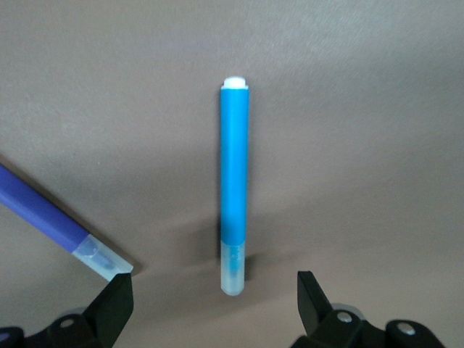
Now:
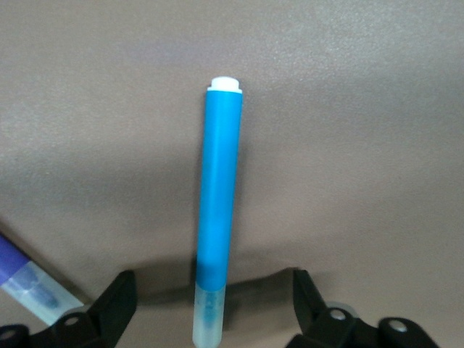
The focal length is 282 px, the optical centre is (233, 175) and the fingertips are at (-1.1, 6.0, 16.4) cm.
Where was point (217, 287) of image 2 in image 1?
[239, 242]
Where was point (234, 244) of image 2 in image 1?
[250, 209]
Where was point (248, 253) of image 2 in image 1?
[261, 215]
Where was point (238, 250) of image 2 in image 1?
[253, 213]
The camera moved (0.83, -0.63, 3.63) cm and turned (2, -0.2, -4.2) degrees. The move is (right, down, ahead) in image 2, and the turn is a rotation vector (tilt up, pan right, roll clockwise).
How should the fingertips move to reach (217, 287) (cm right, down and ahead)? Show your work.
Match in image 1: (239, 242)
Lens distortion: small
Without the rotation = (239, 242) rotated by (-2, 0.2, 4.2) degrees = (235, 253)
Disparity in y = 253 - 287 = -34 px
Pixels from centre = 253 - 175 = 78 px
Depth = (focal length * move down - pixels from centre * move ahead) / disparity = (282 * (-0.63) - 78 * 3.63) / (-34) = (-177.66 - 283.14) / (-34) = -460.8 / (-34) = 13.6 cm
Right of the camera = (x - centre x) * depth / focal length = (217 - 233) * 13.6 / 282 = -0.8 cm
Down from the camera = (y - centre y) * depth / focal length = (287 - 175) * 13.6 / 282 = 5.4 cm
Offset = (right, down, depth) - fingertips = (-0.8, 5.4, 13.6) - (-1.1, 6.0, 16.4) = (0.3, -0.6, -2.8) cm
Between the fingers? maybe
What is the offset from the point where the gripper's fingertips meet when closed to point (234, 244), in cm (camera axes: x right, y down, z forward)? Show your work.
Match in image 1: (250, 209)
Lens distortion: small
Without the rotation = (250, 209) rotated by (-2, 0.2, 4.2) degrees = (248, 220)
Disparity in y = 220 - 244 = -24 px
Pixels from centre = 220 - 175 = 45 px
Depth = (focal length * move down - pixels from centre * move ahead) / disparity = (282 * (-0.63) - 45 * 3.63) / (-24) = (-177.66 - 163.35) / (-24) = -341.01 / (-24) = 14.2 cm
Right of the camera = (x - centre x) * depth / focal length = (234 - 233) * 14.2 / 282 = 0.1 cm
Down from the camera = (y - centre y) * depth / focal length = (244 - 175) * 14.2 / 282 = 3.5 cm
Offset = (right, down, depth) - fingertips = (0.1, 3.5, 14.2) - (-1.1, 6.0, 16.4) = (1.2, -2.5, -2.2) cm
Between the fingers? no
